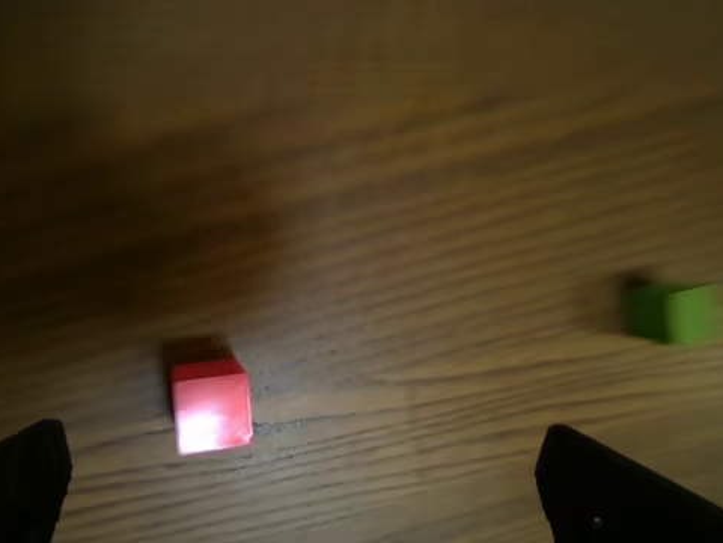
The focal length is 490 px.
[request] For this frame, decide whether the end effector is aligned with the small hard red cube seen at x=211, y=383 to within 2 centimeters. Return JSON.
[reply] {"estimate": false}
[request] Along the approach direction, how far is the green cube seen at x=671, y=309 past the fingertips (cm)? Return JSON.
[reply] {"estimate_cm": 13.7}
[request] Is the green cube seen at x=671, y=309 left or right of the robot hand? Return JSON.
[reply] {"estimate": "right"}
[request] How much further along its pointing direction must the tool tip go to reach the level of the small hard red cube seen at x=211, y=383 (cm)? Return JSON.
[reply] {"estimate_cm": 6.1}
